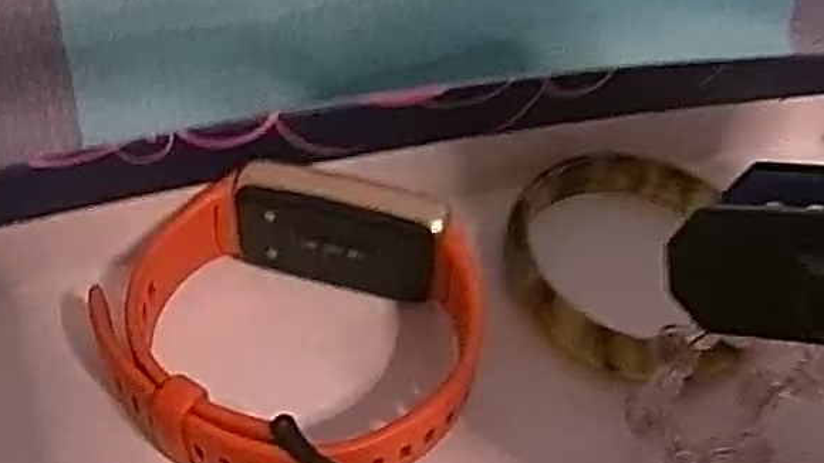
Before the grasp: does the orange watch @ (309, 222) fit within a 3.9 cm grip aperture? No.
